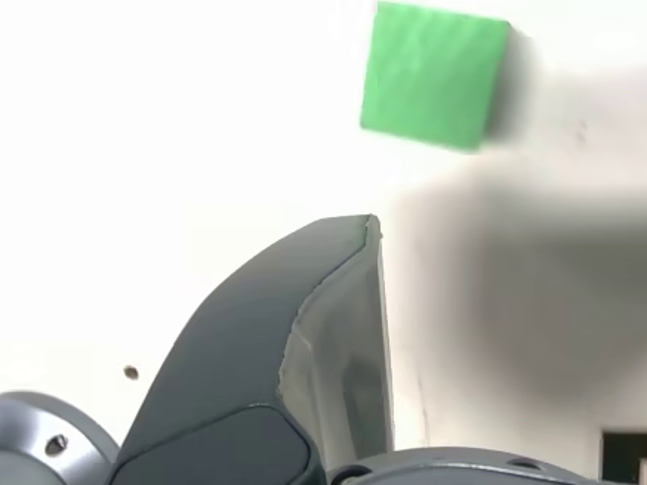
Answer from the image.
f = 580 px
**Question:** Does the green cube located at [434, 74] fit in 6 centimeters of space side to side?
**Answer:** yes

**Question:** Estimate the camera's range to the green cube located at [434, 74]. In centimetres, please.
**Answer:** 17.3

